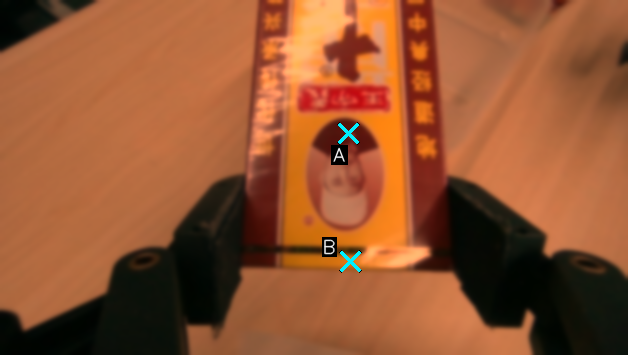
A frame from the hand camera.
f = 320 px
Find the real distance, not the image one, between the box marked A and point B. 37 millimetres.
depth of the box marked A 96 millimetres.
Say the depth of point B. 86 millimetres.
